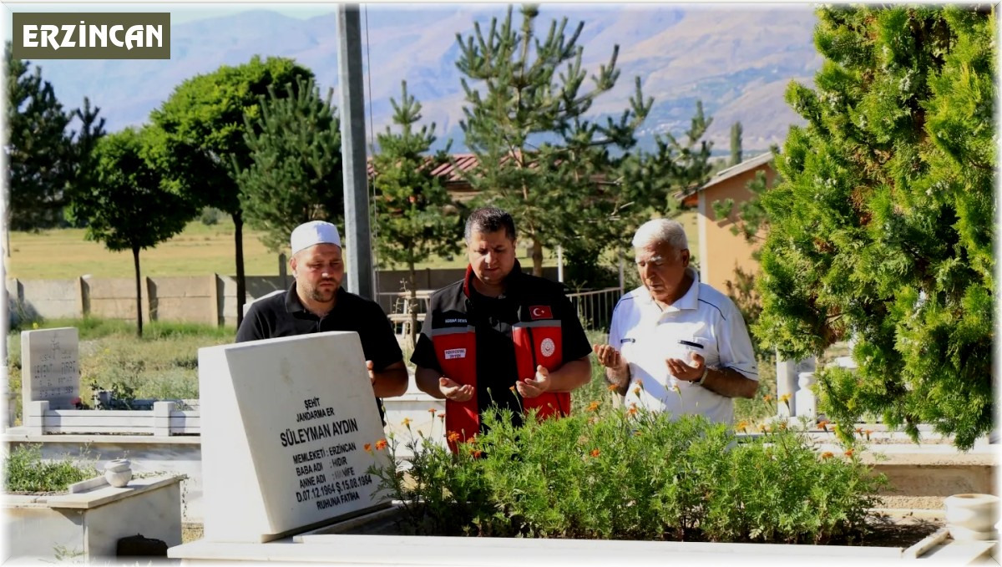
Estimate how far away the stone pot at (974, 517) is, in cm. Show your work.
Edges: (944, 517), (998, 517)
Actual size ≈ 18.0 cm
Apparent size = 998 - 944 = 54 px
Focal length ≈ 1230 px
Distance from the camera = focal length · actual size / apparent size = 1230 · 18.0 / 54 = 410.0 cm
